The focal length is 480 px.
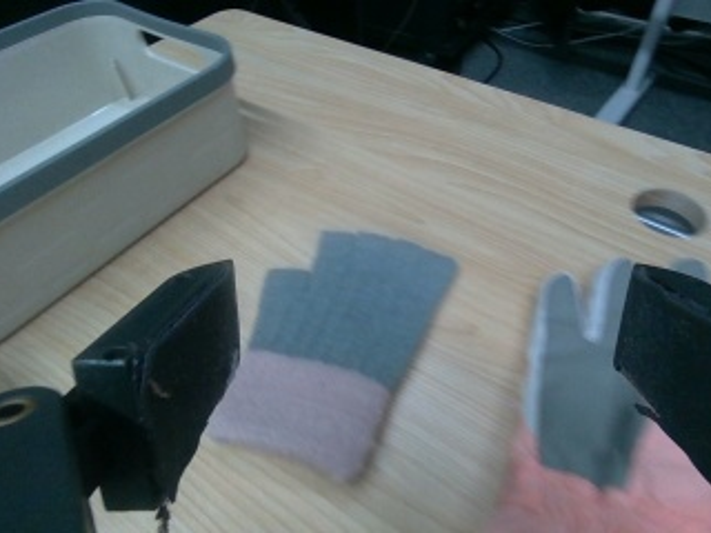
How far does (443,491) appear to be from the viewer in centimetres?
22.6

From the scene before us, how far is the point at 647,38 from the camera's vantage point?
4.365 feet

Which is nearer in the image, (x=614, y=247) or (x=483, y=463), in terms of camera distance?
(x=483, y=463)

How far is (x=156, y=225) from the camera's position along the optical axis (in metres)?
0.357

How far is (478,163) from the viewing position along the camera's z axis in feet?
1.244

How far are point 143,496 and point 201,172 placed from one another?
327 millimetres

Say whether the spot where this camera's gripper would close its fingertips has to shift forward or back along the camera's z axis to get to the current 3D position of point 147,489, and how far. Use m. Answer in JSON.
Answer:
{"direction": "back", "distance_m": 0.045}

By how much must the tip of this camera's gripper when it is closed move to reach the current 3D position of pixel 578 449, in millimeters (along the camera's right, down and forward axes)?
(80, 71, 86)

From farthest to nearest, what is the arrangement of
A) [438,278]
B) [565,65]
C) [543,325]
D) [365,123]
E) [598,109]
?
1. [565,65]
2. [598,109]
3. [365,123]
4. [438,278]
5. [543,325]

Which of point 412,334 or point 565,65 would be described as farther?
point 565,65

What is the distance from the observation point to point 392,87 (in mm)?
461

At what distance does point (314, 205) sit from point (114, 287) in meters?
0.146

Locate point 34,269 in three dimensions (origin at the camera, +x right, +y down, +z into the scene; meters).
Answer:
(-0.191, 0.002, 0.295)

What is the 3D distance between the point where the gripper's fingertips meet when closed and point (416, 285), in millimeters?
182

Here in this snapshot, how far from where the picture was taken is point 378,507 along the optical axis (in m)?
0.225

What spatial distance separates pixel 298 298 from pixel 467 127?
223mm

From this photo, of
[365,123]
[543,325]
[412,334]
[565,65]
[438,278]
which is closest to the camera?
[543,325]

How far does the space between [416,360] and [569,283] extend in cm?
9.8

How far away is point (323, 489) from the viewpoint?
23.3 cm

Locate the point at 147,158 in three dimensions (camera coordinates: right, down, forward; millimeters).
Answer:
(-135, -70, 320)

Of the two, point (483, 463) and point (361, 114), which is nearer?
point (483, 463)

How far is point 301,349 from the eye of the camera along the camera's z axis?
0.268 m

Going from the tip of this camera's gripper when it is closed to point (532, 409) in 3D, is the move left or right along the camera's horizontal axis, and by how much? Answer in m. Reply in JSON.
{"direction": "right", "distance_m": 0.068}

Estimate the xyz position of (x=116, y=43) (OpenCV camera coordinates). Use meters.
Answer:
(-0.210, -0.197, 0.433)

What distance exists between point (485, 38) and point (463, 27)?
229 millimetres

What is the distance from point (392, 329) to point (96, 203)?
199 mm

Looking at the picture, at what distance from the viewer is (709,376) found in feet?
0.221
